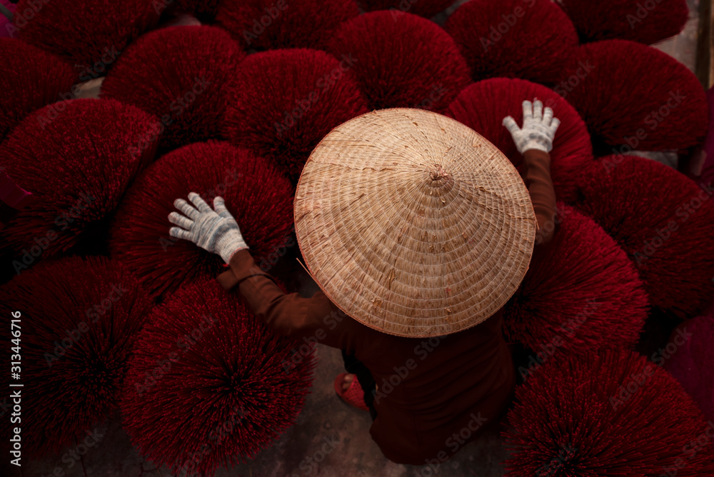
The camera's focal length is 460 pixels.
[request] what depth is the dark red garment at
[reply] I'd say 0.846 m.
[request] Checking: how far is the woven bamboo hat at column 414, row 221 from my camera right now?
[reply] Approximately 0.717 m.
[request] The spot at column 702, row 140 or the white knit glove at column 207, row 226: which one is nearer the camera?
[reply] Going with the white knit glove at column 207, row 226.
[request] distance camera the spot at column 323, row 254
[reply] 0.775 m from the camera.
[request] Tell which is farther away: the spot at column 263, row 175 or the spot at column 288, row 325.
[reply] The spot at column 263, row 175 is the farther one.
